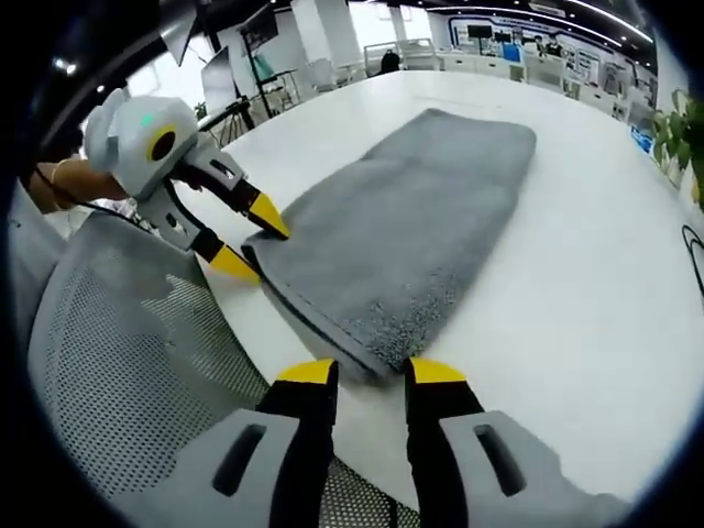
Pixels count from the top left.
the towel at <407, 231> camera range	17.7 cm
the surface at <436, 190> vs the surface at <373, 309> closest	the surface at <373, 309>
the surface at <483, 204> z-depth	18.0 cm
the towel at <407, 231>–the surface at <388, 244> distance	1.9 cm
